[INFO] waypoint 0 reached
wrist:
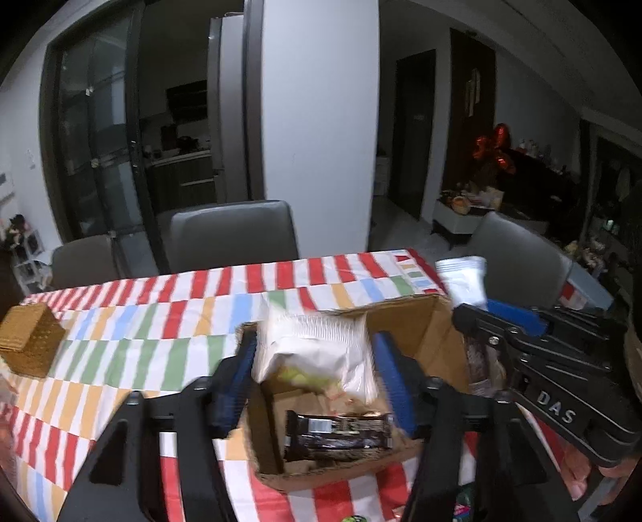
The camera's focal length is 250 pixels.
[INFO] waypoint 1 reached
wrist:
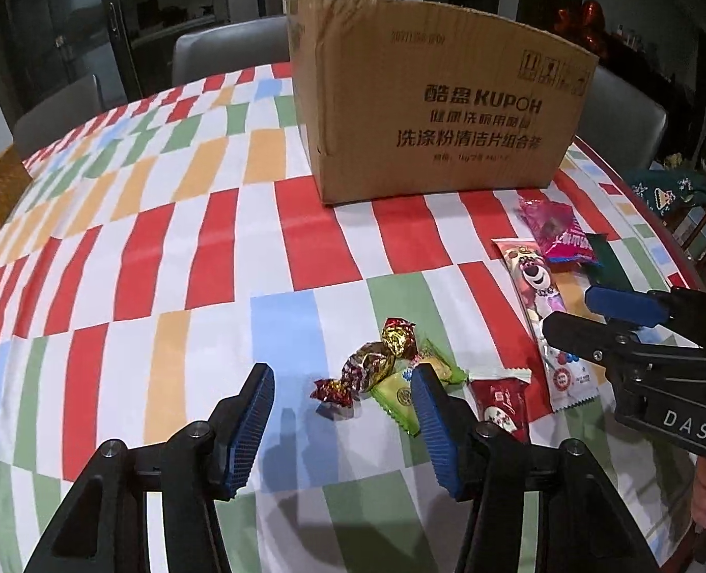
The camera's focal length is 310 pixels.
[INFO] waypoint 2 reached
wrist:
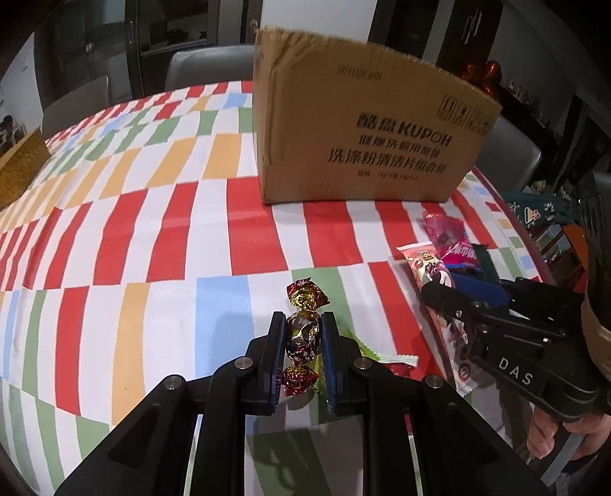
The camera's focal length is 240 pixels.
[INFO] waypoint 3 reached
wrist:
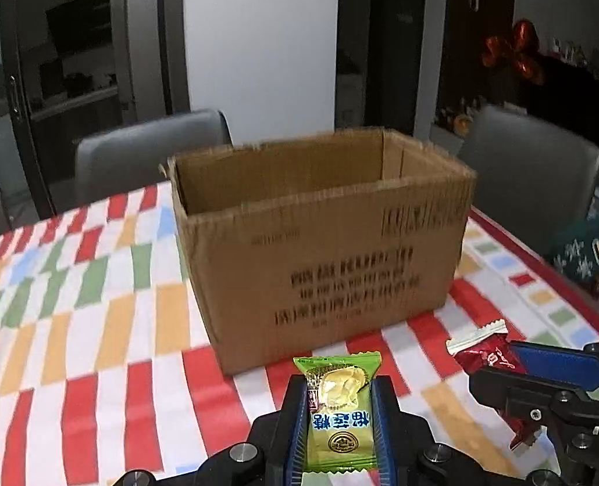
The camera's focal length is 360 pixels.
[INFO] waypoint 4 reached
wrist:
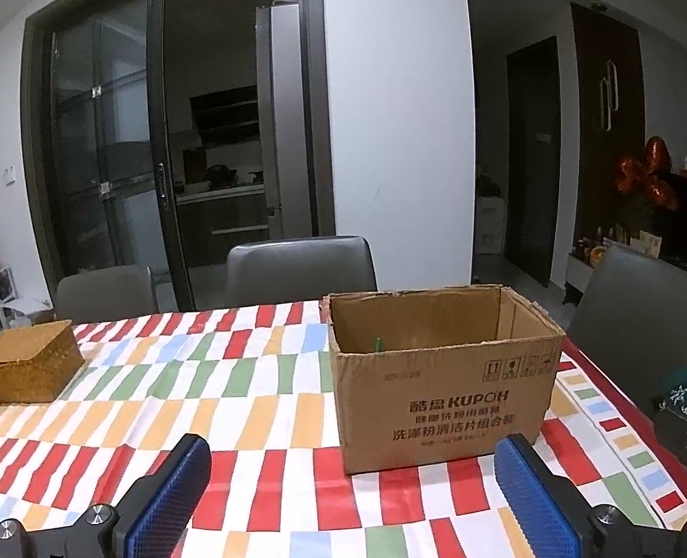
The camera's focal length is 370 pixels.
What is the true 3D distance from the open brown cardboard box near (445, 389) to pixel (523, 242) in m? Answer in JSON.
{"result_m": 3.32}
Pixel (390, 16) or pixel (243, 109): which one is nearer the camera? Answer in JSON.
{"result": "pixel (390, 16)"}
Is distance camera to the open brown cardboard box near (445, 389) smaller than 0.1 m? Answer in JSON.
{"result": false}
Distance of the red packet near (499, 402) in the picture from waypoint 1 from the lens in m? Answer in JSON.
{"result_m": 0.13}
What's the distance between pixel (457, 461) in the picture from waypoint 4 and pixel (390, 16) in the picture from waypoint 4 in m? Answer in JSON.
{"result_m": 1.55}
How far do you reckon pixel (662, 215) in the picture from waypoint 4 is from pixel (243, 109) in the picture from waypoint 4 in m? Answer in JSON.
{"result_m": 3.69}
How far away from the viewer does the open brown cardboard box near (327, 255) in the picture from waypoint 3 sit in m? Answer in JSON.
{"result_m": 0.25}
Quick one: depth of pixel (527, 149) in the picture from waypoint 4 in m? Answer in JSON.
{"result_m": 2.95}
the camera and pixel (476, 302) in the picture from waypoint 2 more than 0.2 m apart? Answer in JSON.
{"result": false}
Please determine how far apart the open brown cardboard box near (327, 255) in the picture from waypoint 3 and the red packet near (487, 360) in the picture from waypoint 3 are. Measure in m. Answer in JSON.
{"result_m": 0.14}
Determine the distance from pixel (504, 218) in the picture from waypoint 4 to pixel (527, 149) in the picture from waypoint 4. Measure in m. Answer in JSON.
{"result_m": 0.80}
